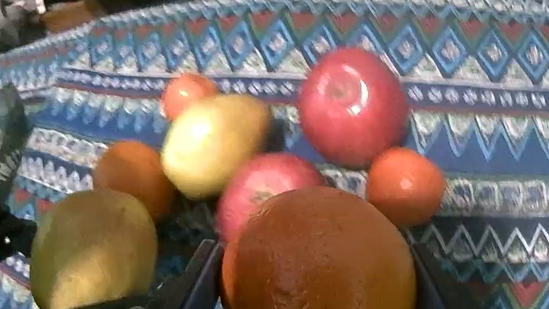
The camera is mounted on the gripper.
> If the fingers spread to 3 cm, is the red apple near 354,108 narrow enough for them?
no
> If the red apple near 354,108 were slid to the small orange near 404,186, which way would it move in the image, down or up?
down
> The camera is staying still. Which way should the small orange near 404,186 move so it's centred from side to side in the photo?
left
